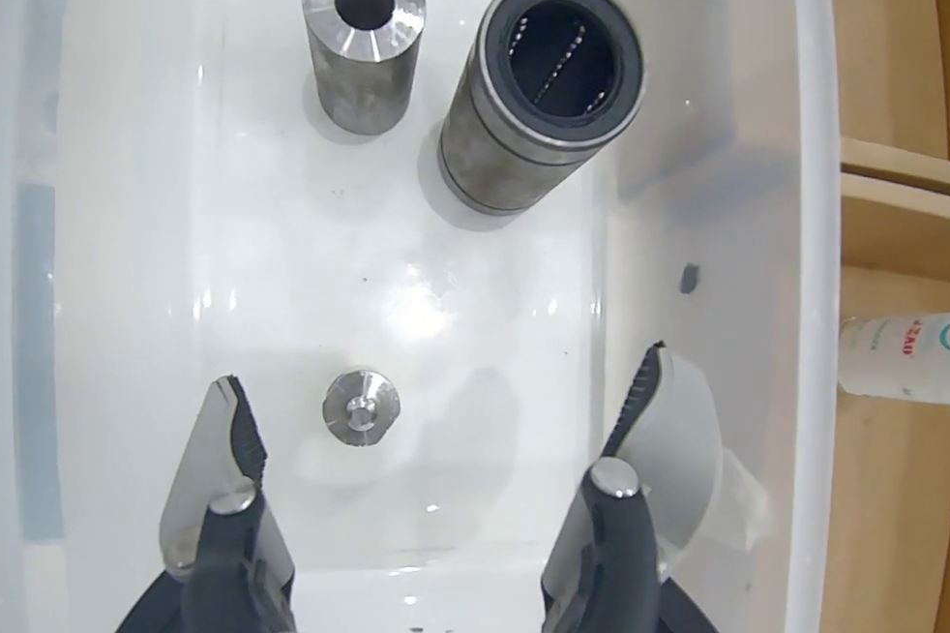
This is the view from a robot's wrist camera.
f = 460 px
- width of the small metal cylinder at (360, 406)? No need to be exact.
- The small metal cylinder at (360, 406): about 0.02 meters.
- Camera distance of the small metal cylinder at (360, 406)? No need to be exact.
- 0.14 meters, roughly.
